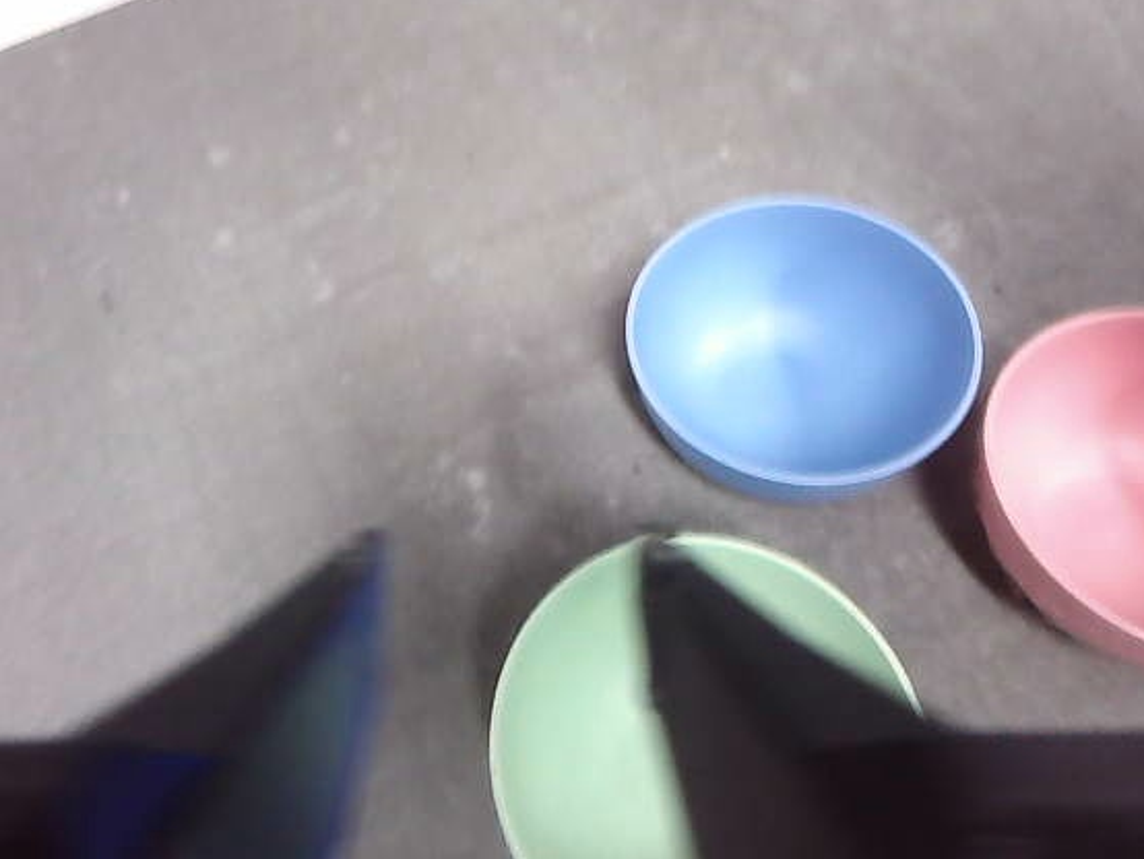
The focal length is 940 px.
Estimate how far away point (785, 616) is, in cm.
36.6
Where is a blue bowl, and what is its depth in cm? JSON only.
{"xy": [804, 343], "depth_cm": 48.2}
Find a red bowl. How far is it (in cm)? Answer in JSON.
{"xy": [1085, 471], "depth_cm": 43.8}
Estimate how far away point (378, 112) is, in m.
0.64
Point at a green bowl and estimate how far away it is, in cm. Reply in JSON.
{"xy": [597, 738], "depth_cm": 38.4}
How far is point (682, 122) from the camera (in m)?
0.60
